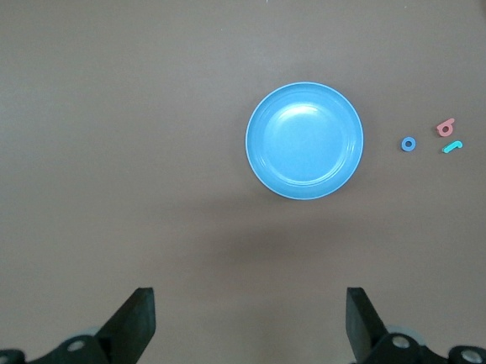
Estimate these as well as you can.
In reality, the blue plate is 19.6 centimetres wide.
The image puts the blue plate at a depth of 56.6 centimetres.
